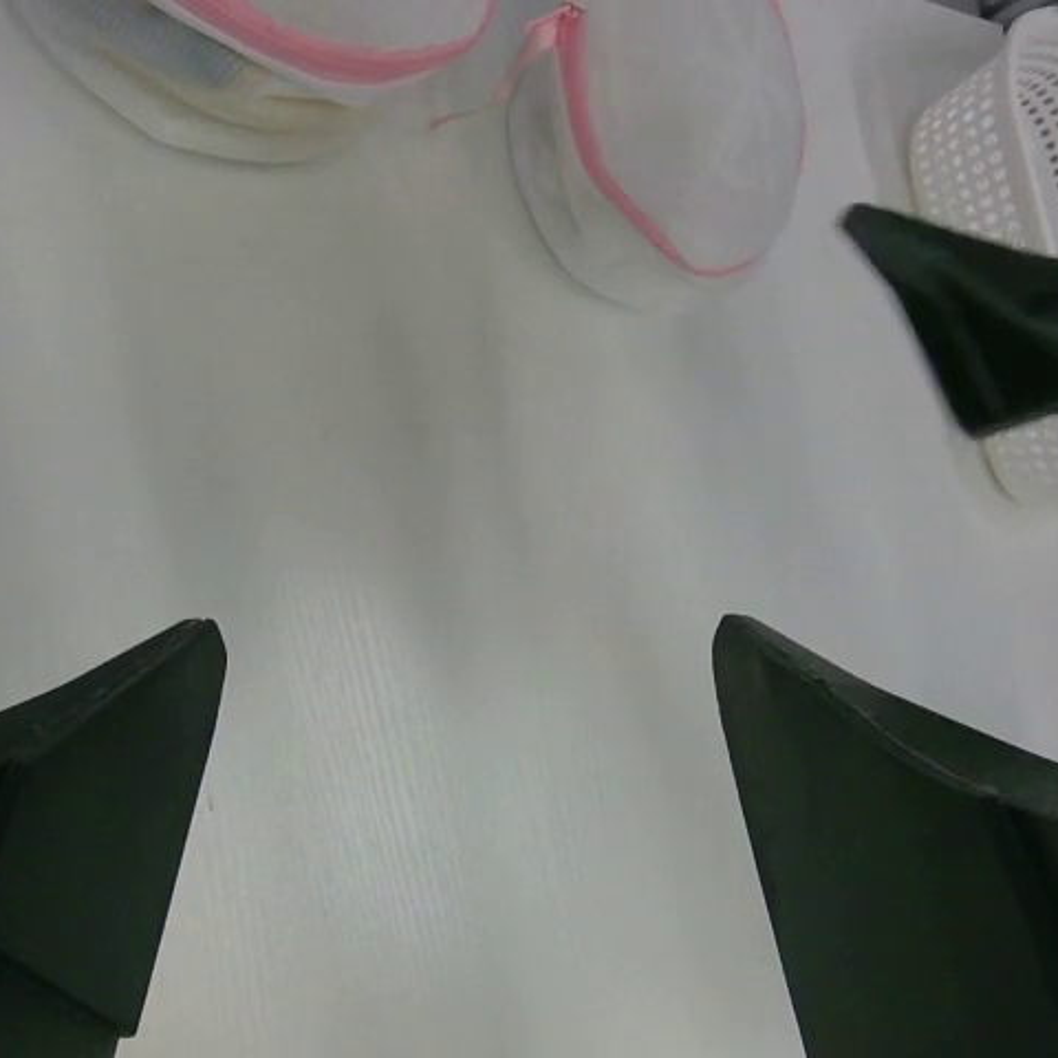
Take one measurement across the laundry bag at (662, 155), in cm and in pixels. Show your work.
True size: about 13.7 cm
Edge pixels: (512, 155), (801, 155)
Size in the image = 801 - 512 = 289 px
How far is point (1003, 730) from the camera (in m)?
0.608
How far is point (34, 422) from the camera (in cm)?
30.3
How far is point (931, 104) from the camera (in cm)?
64.1
